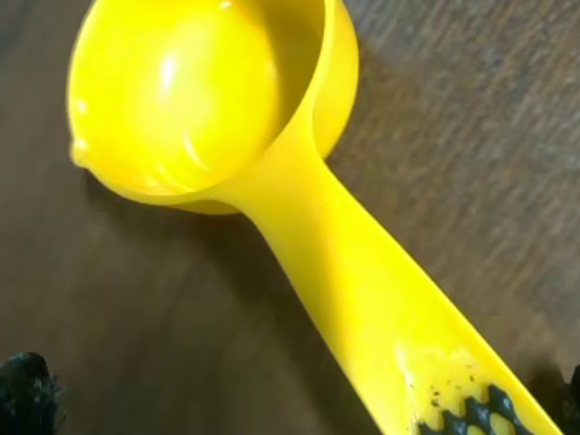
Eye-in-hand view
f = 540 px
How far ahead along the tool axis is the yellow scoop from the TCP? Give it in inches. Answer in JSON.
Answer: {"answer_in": 2.6}
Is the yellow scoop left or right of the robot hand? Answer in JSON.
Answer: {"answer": "left"}
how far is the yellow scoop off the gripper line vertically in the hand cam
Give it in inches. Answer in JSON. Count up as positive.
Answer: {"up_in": 1.5}
